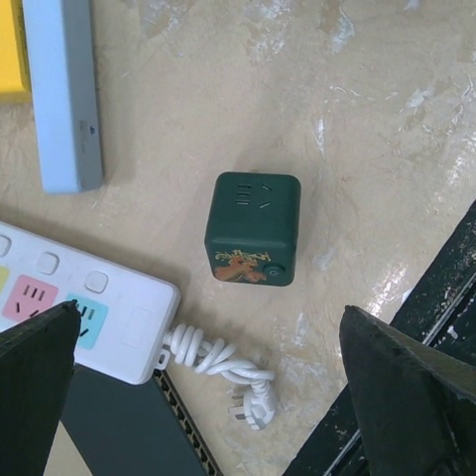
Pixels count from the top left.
I need the width of the dark green socket cube at pixel (253, 215). Give it in centimetres. 5.6 cm
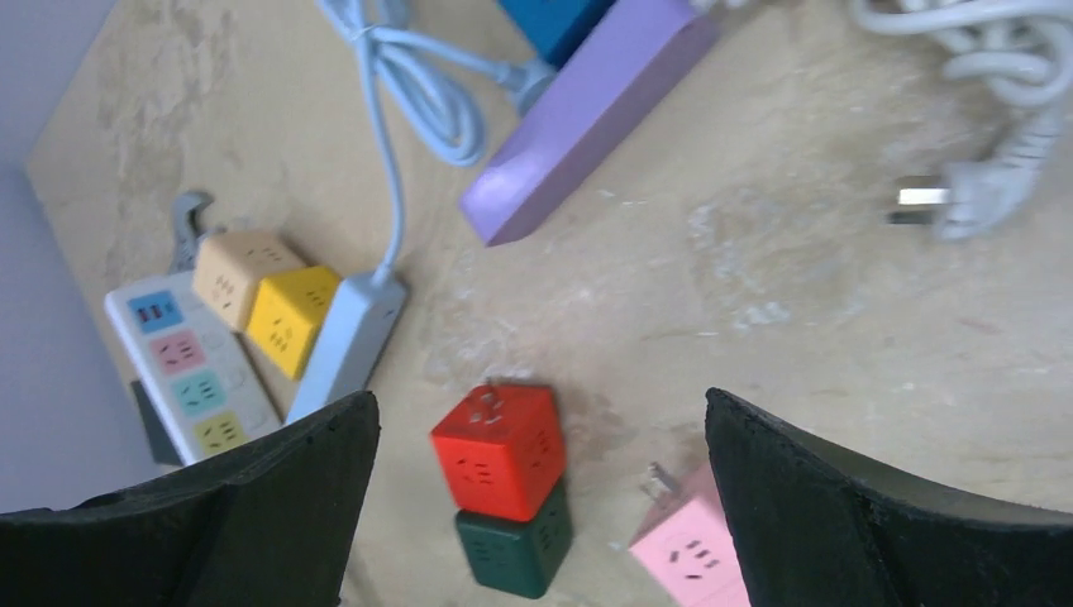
I need the width of the red socket cube at pixel (497, 436). Give it in centimetres. 8.3 cm
